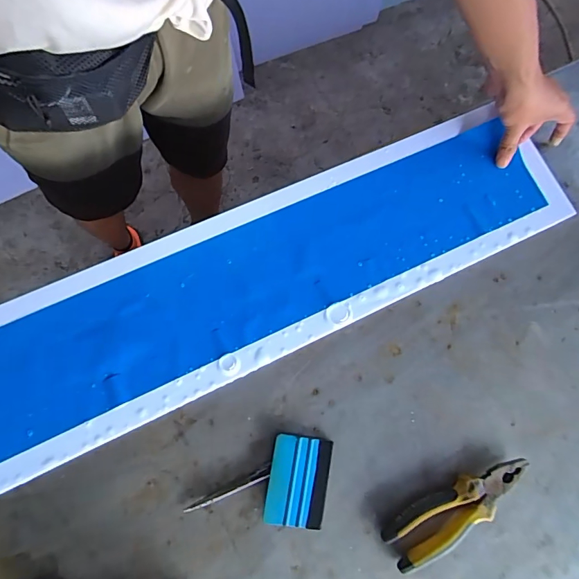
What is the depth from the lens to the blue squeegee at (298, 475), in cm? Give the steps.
Edge pixels: (304, 435), (290, 527)
Actual size across the view ≈ 10.8 cm
Apparent size = √((304 − 290)² + (527 − 435)²) = 93 px
Focal length ≈ 410 px
Depth = focal length × actual size / apparent size = 410 × 10.8 / 93 = 47.6 cm
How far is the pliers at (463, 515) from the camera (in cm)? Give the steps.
Edge pixels: (389, 544), (519, 458)
Actual size across the view ≈ 18.2 cm
Apparent size = √((519 − 389)² + (544 − 458)²) = 156 px
Depth = focal length × actual size / apparent size = 410 × 18.2 / 156 = 47.8 cm
